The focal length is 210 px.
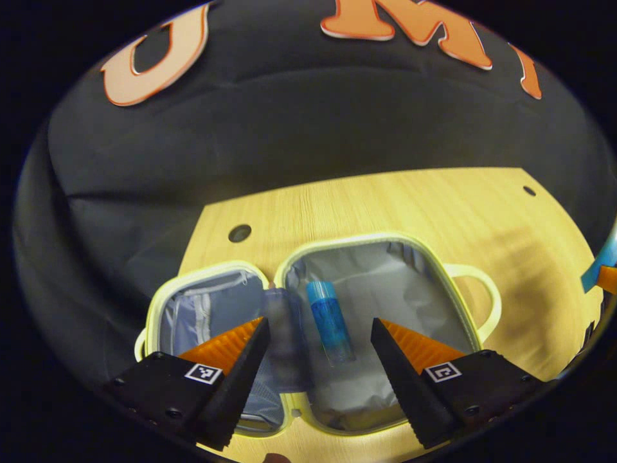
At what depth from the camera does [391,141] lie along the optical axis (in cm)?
38.6

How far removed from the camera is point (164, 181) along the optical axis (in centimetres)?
41.3

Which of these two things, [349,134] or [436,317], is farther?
[349,134]

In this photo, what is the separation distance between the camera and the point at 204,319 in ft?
0.888

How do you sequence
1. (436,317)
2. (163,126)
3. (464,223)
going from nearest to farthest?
(436,317)
(163,126)
(464,223)

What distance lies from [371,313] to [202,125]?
47.5cm

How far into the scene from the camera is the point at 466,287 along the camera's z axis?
0.843 ft

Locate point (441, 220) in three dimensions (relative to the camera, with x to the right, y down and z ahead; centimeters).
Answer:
(28.1, -2.7, 37.2)

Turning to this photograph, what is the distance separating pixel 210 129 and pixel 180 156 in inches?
4.26

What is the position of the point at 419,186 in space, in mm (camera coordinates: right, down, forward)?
(275, -130, 449)

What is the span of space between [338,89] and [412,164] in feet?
0.962

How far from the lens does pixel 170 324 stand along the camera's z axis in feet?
0.860

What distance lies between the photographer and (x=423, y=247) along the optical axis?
0.839ft

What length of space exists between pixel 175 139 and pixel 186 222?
1.080ft

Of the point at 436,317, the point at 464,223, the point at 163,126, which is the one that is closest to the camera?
the point at 436,317

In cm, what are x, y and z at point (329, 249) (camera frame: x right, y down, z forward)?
(3.1, 3.1, 30.4)

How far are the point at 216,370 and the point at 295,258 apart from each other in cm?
23.9

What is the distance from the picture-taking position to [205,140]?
0.345m

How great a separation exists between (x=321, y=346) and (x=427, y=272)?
188 millimetres

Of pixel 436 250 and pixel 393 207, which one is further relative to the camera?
pixel 393 207

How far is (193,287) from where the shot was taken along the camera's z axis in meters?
0.303

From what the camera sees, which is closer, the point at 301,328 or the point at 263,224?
the point at 301,328

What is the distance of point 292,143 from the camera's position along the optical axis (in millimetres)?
382
